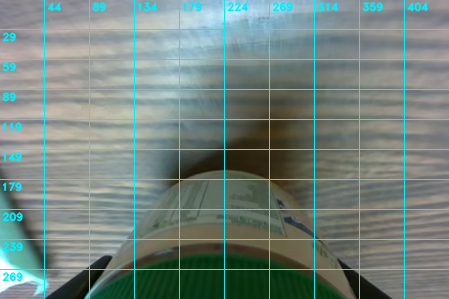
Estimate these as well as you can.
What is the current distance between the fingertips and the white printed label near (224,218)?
3.0 cm
